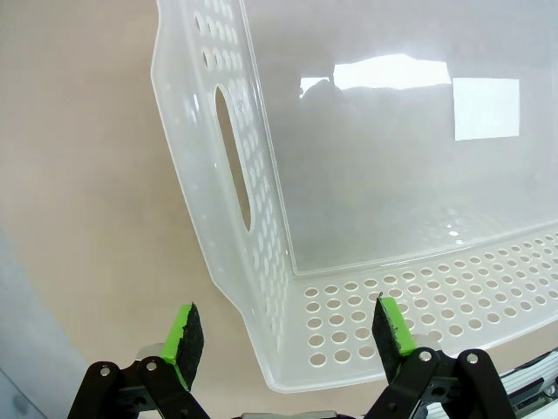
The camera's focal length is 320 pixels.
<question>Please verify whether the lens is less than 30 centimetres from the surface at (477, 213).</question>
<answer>yes</answer>
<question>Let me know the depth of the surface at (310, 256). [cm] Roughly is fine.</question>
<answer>19 centimetres</answer>
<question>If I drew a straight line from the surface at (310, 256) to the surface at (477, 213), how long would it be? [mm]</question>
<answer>112 millimetres</answer>
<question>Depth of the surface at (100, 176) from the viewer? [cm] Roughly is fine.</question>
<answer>17 centimetres</answer>
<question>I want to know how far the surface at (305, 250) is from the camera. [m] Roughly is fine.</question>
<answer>0.19 metres</answer>
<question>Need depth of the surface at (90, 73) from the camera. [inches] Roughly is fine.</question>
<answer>6 inches</answer>
